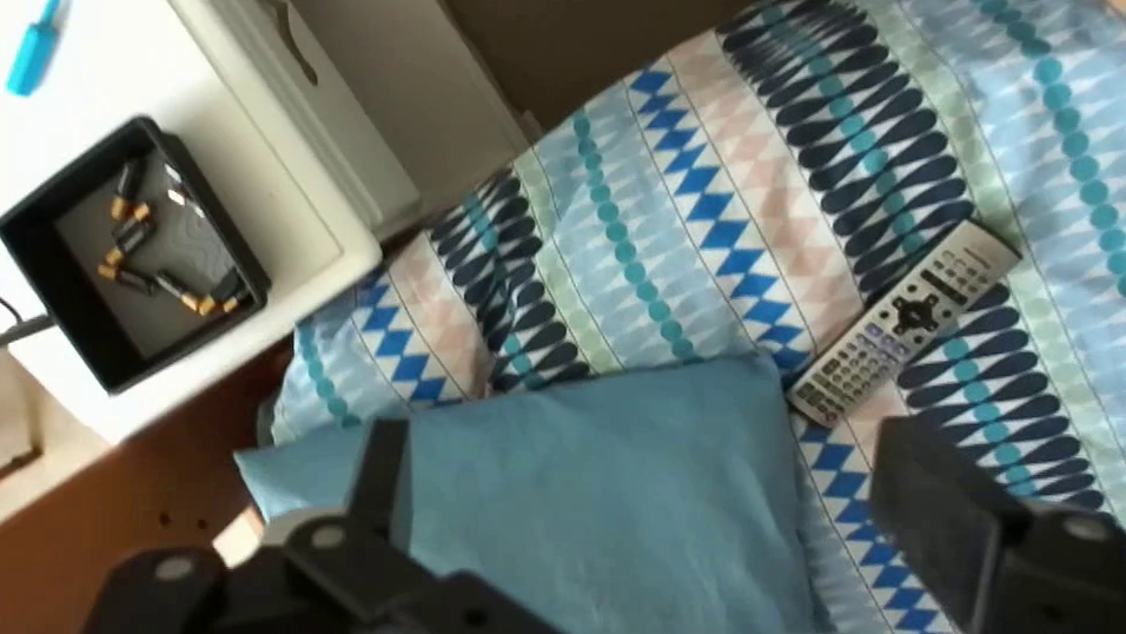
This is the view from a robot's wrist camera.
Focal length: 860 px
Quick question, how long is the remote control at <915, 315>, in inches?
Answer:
7.2 in
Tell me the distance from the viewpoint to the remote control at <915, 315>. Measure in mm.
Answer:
631 mm
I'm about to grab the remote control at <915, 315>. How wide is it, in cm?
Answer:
4.9 cm
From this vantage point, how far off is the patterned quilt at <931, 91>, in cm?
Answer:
65.2 cm
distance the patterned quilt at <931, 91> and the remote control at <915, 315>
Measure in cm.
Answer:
17.2 cm
